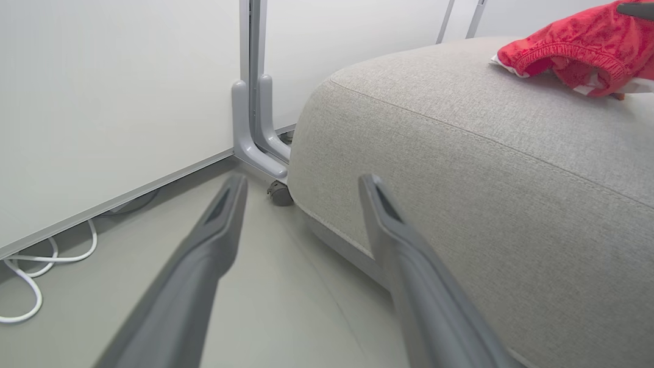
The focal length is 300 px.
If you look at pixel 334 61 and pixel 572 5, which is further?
pixel 572 5

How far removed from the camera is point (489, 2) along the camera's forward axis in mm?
1158

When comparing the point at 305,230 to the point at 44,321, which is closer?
the point at 44,321

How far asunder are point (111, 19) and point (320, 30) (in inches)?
19.93

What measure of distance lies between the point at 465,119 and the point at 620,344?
0.830 ft

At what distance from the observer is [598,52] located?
0.332 meters

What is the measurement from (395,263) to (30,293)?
629 mm

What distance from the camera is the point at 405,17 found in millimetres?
1073

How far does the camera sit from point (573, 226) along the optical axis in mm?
276

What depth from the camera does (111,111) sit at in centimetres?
45.0

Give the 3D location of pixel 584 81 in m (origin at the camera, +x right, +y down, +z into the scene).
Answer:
(0.319, -0.127, 0.363)

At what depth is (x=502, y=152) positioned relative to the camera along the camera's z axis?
306mm

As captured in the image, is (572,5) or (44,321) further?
(572,5)

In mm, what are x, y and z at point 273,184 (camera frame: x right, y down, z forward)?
(-121, 2, 674)

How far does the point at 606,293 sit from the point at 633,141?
155 mm

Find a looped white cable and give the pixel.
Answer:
[12, 320]

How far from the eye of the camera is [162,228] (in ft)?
1.920

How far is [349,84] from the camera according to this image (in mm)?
413
